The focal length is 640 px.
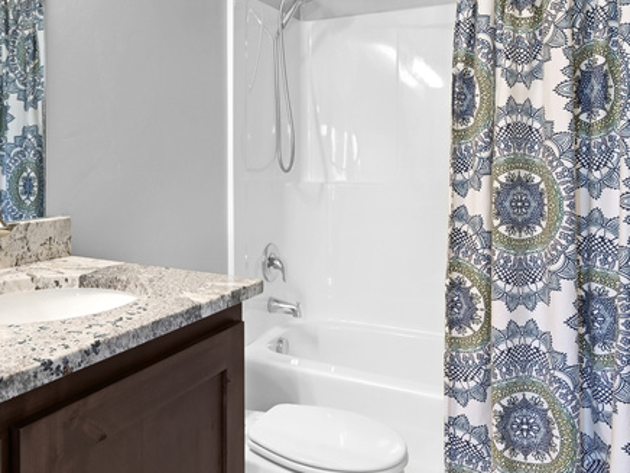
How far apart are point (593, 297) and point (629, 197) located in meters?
0.30

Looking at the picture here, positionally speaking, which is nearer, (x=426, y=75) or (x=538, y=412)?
(x=538, y=412)

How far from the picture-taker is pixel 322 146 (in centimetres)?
302

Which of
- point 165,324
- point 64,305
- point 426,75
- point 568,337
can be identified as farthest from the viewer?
point 426,75

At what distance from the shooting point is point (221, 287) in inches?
50.2

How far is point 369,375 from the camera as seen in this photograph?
2.47m

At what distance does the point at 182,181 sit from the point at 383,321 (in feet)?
4.00

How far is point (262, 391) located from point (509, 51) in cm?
145

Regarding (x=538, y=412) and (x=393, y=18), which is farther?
(x=393, y=18)

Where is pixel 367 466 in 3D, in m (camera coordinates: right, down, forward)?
(0.12, 0.60, 1.80)

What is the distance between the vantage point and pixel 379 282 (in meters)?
2.95

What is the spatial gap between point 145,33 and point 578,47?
4.19 feet

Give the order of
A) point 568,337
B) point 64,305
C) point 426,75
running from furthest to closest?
point 426,75 → point 568,337 → point 64,305

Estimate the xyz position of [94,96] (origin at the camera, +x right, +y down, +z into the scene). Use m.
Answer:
(-0.61, -0.39, 1.67)

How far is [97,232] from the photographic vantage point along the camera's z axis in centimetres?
171

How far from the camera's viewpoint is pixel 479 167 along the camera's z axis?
2.10 metres

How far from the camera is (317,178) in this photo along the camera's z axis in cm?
303

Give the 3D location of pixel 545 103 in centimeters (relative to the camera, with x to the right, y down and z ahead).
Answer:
(65, -40, 204)

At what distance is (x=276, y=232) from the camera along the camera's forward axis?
2.85 m

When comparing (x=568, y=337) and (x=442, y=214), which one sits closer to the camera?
(x=568, y=337)

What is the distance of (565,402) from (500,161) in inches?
28.1

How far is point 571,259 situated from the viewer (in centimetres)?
202

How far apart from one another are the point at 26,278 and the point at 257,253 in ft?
4.64
